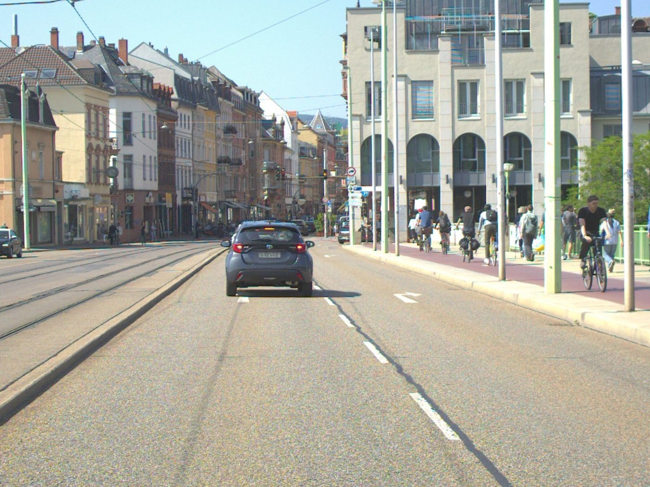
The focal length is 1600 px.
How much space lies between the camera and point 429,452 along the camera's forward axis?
34.6ft

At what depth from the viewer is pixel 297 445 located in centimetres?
1071

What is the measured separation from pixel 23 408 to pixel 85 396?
1.39m

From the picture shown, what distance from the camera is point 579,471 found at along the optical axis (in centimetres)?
967

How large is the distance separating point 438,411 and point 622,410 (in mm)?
1500

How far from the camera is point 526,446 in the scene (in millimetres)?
10696

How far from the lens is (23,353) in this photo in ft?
55.3

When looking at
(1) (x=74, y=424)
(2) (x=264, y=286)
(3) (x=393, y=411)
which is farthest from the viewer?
(2) (x=264, y=286)

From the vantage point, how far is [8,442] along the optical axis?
1077 cm

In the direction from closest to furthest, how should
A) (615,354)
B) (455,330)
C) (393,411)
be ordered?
(393,411)
(615,354)
(455,330)

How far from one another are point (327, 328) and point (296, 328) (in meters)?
0.45

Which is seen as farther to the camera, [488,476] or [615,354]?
[615,354]

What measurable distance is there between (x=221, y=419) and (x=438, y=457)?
2324mm

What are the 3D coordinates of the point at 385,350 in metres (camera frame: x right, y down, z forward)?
(0.70, 1.23, 18.47)

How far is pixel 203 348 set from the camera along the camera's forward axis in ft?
60.9

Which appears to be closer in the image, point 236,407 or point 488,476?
point 488,476

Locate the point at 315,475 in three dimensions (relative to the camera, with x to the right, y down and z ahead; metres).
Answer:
(-0.06, 1.35, 9.41)

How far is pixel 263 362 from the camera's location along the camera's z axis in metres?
16.9

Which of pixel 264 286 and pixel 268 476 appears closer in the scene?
pixel 268 476

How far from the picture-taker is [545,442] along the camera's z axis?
11.0m

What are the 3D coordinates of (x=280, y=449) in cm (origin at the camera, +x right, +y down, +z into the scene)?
(-29, 134, 1052)

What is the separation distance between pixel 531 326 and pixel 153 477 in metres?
14.1

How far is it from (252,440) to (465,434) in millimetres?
1512
